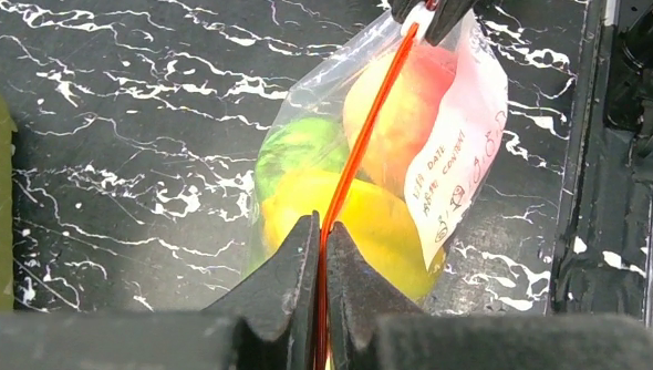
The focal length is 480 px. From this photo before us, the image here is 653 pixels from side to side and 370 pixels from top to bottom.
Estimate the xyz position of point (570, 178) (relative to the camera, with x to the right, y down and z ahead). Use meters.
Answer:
(0.225, -0.006, 0.436)

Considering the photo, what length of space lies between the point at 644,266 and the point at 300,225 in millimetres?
392

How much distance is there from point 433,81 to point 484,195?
0.824 ft

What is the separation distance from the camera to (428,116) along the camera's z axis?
202 mm

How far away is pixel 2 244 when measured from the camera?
1.232 feet

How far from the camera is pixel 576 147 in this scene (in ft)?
1.470

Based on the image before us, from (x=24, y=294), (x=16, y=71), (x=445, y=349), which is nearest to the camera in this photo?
(x=445, y=349)

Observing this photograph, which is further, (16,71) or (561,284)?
(16,71)

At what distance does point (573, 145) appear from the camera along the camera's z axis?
449 millimetres

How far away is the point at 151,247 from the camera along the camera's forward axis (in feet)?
1.365

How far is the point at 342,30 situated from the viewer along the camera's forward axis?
502 mm

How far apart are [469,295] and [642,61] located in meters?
0.295

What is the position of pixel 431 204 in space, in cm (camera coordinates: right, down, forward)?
(4.4, 0.8, 19.9)

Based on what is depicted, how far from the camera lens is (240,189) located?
43.5 centimetres

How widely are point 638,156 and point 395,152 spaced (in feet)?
1.177

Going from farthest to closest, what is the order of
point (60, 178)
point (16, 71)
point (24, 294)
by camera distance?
point (16, 71), point (60, 178), point (24, 294)

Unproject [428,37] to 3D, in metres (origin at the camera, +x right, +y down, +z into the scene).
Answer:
(0.042, -0.060, 0.191)

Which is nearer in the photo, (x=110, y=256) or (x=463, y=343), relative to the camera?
(x=463, y=343)

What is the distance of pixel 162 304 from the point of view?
39.8 centimetres

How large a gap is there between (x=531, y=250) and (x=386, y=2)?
11.70 inches

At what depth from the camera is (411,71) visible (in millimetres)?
201

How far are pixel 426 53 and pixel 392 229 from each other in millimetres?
76

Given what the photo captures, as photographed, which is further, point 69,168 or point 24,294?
point 69,168
